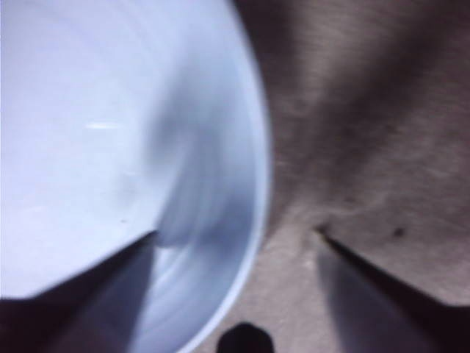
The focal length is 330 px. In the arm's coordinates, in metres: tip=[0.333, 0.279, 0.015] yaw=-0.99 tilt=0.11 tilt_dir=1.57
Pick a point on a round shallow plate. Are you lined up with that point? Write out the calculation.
Round shallow plate: at (134, 134)
Where the gripper would land: (240, 239)
Gap right in the image: about -0.040 m
Gap up in the image: about 0.042 m
Image right, in the arm's axes = (cos(yaw), sin(yaw)) = (cos(-0.99), sin(-0.99)) = (0.549, -0.836)
Image up, in the arm's axes = (-sin(yaw), cos(yaw)) = (0.836, 0.549)
Move = gap right * image right + gap up * image up = -0.040 * (0.549, -0.836) + 0.042 * (0.836, 0.549) = (0.013, 0.056) m
Target = tip + move = (0.333, 0.279) + (0.013, 0.056) = (0.346, 0.335) m
Length of the move = sqrt(0.013^2 + 0.056^2) = 0.057 m
Lined up (within 0.02 m)? 0.057 >= 0.02, so no
